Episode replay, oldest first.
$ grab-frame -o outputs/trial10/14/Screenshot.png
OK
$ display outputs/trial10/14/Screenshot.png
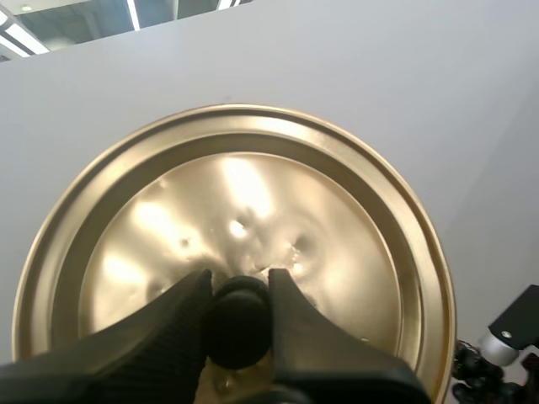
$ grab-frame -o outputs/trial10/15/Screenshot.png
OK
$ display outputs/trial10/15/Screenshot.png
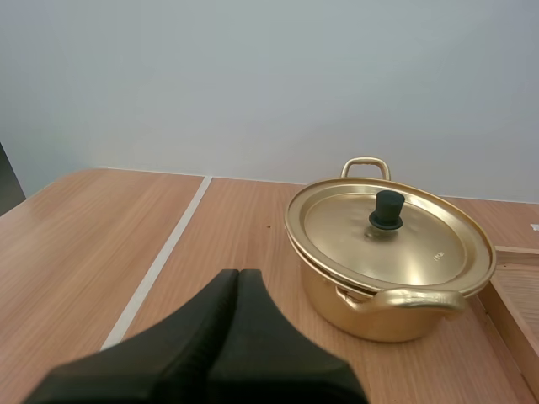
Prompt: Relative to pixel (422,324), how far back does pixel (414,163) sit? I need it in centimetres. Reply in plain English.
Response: 22.2 cm, approximately.

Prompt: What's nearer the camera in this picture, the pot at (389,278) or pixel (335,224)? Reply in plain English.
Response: The pot at (389,278) is closest.

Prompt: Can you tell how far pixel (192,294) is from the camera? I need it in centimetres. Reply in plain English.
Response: Approximately 29.9 cm.

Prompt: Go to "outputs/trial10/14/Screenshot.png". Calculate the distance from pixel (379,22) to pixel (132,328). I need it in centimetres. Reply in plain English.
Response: approx 46.1 cm

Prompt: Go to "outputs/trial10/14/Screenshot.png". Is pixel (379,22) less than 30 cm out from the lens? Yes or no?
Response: No.

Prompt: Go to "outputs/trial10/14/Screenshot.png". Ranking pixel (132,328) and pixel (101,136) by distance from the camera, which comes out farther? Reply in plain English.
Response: Pixel (101,136) is farther.

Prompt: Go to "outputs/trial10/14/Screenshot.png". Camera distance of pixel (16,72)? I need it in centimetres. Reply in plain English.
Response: About 33.7 cm.

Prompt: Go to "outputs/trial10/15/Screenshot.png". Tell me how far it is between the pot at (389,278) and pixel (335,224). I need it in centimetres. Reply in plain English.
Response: roughly 6.8 cm

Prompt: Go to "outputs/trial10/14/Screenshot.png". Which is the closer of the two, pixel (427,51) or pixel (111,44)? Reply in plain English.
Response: Pixel (111,44), by the look of it.

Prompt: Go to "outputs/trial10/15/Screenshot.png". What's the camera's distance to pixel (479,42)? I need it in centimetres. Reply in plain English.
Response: Around 37.5 cm.

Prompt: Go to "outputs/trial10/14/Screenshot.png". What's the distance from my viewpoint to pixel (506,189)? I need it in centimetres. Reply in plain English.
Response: Looks like 54.0 cm.

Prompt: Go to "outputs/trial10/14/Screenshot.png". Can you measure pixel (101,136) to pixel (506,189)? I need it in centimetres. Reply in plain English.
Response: It comes to 60.8 cm.

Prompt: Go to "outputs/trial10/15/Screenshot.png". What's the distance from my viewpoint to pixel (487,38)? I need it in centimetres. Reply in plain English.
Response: 37.3 cm or so.

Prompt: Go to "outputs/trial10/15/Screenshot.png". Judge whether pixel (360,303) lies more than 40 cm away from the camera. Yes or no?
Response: No.

